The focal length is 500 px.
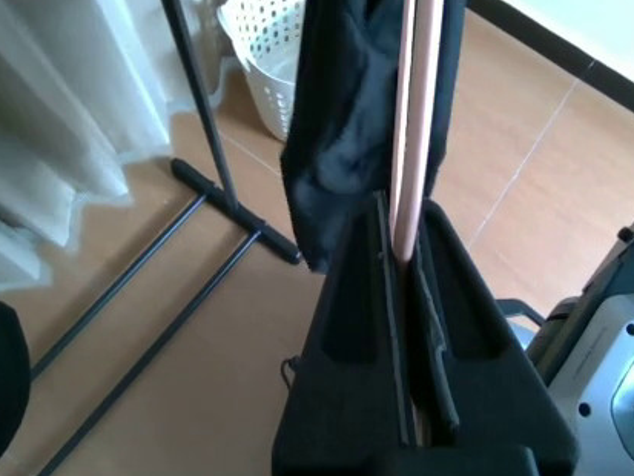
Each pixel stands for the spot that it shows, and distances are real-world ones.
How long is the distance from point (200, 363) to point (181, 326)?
3.65 inches

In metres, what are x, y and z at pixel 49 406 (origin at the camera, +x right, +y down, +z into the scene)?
(-0.548, 0.347, 1.071)

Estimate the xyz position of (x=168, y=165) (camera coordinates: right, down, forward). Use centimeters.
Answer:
(-37.0, -18.4, 128.2)

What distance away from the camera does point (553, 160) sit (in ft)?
4.32

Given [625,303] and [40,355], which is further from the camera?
[40,355]

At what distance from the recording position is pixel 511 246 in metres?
1.22

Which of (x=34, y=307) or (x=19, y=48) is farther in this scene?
(x=34, y=307)

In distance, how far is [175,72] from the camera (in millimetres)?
1208

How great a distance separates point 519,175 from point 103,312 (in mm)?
1078

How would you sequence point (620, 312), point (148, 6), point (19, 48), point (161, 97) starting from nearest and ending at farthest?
point (620, 312) < point (19, 48) < point (148, 6) < point (161, 97)

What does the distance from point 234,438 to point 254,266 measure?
37.7 cm

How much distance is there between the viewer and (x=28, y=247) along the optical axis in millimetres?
1130

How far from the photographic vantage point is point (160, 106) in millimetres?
1210

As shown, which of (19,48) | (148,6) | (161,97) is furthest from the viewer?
(161,97)

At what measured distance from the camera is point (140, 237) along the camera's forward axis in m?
1.21

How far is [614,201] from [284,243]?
88.5 cm

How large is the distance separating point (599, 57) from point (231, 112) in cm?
104.5

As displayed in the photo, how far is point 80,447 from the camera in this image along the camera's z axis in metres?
1.04

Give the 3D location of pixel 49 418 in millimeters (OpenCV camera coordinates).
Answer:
(-543, 369, 1063)

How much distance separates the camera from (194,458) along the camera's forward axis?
103.1cm

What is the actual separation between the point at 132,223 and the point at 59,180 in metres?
0.18

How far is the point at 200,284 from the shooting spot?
117.0cm
